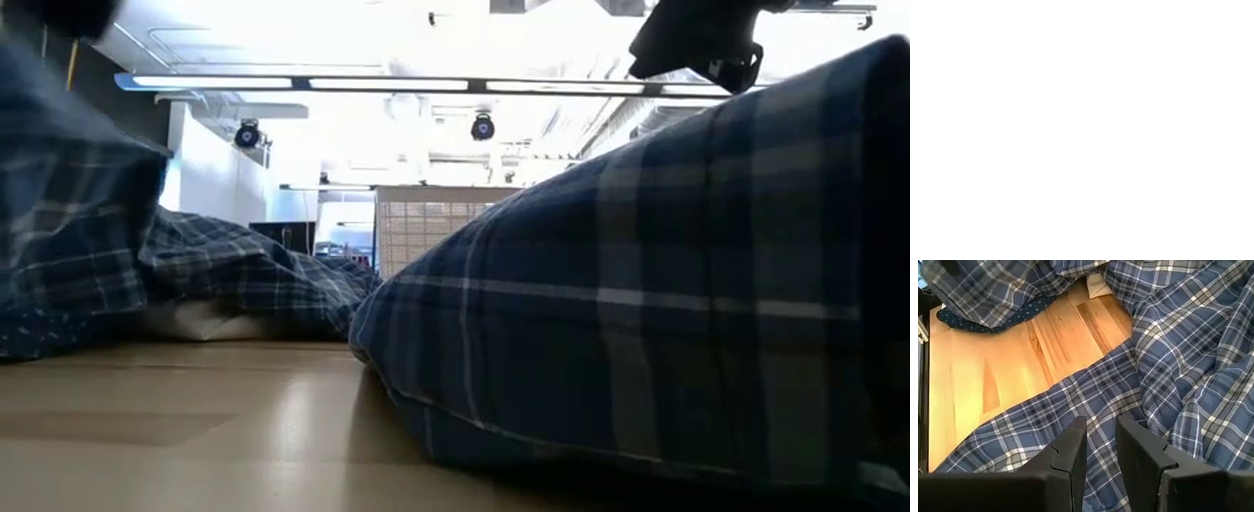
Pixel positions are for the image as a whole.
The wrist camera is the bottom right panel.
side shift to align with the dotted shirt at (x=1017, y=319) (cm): left by 13.5
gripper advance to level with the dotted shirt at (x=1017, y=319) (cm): 35.8
